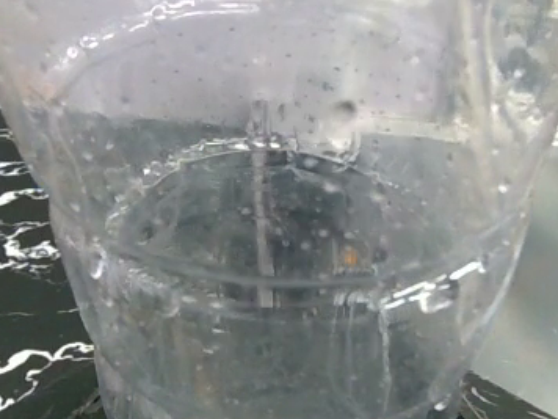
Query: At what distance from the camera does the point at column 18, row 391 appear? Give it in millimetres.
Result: 502 millimeters
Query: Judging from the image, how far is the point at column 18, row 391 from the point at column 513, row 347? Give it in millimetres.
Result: 465 millimeters
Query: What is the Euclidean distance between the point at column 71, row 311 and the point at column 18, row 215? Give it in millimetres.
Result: 152 millimeters
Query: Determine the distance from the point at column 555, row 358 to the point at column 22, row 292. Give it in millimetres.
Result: 528 millimeters
